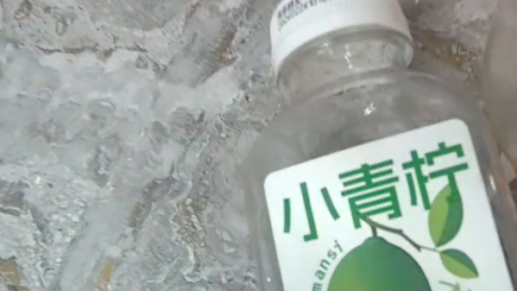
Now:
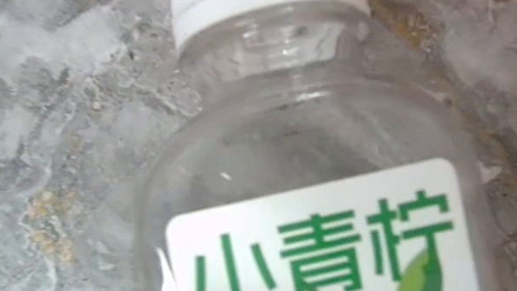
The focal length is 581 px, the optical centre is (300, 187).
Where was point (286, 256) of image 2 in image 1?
[346, 195]
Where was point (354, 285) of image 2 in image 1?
[395, 213]
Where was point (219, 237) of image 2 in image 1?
[299, 184]
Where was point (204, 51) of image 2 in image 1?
[292, 70]
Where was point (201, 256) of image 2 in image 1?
[287, 199]
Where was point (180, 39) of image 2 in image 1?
[276, 67]
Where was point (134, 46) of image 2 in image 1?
[248, 91]
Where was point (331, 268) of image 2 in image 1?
[378, 202]
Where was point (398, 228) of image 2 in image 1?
[426, 170]
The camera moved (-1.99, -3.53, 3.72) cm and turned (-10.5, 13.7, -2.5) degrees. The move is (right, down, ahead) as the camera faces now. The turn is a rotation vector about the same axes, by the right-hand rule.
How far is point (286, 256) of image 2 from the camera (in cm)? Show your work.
Match in image 1: (346, 195)
Lens distortion: small
With the camera's turn undone = (346, 195) rotated by (10.5, -13.7, 2.5) degrees = (207, 86)
Disparity in y = 86 - 256 = -170 px
Pixels from centre = 86 - 187 = -101 px
Depth = (focal length · move down - pixels from centre · move ahead) / disparity = (581 · (-3.53) - (-101) · 3.72) / (-170) = (-2050.93 - (-375.72)) / (-170) = -1675.21 / (-170) = 9.9 cm
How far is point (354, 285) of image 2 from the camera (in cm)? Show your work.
Match in image 1: (395, 213)
Lens distortion: small, but non-square pixels can throw off triangulation
Estimated depth ≈ 10.1 cm
